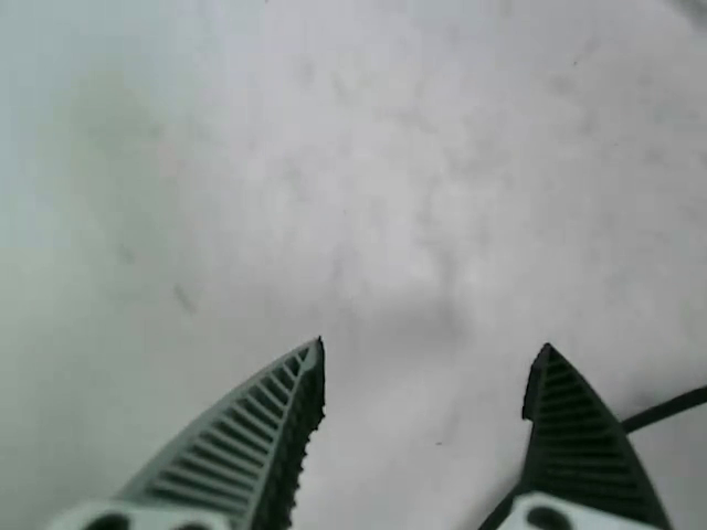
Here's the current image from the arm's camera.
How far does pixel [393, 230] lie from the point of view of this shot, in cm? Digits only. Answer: 14.0
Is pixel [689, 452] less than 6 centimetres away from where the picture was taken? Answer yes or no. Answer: No.
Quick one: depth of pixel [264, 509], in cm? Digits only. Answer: 8.3
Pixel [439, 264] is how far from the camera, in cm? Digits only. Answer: 13.8
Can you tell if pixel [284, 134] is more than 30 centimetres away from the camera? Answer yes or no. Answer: No.
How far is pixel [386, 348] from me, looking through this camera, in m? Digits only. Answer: 0.141
